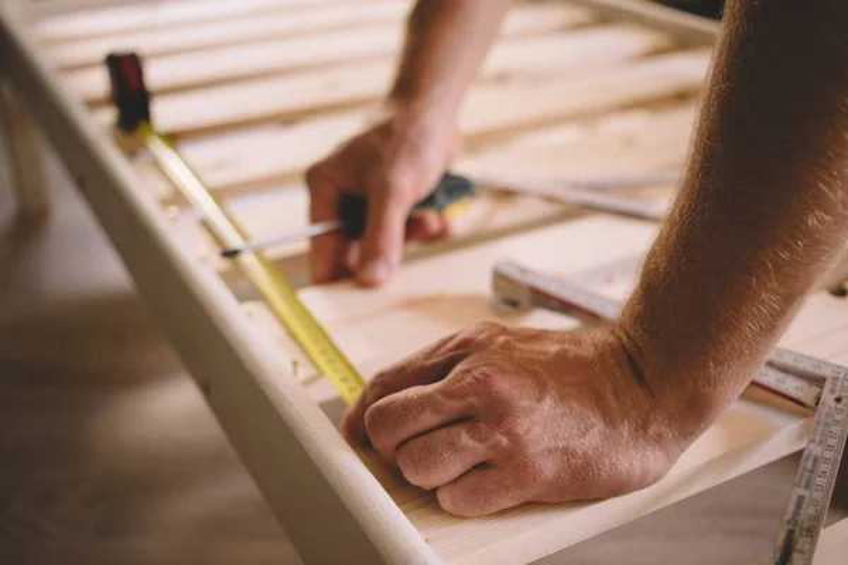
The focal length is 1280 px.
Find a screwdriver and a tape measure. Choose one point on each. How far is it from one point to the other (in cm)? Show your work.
Screwdriver: pixel (356, 215), depth ~ 84.5 cm
Tape measure: pixel (228, 228), depth ~ 88.2 cm
Offset across the image ~ 9.1 cm
Depth offset = 88.2 - 84.5 = 3.7 cm
Distance = sqrt(offset across the image**2 + depth offset**2) = sqrt(9.1**2 + 3.7**2) = 9.8 cm
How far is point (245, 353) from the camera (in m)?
0.694
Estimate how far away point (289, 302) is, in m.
0.804
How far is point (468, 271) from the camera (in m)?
0.840
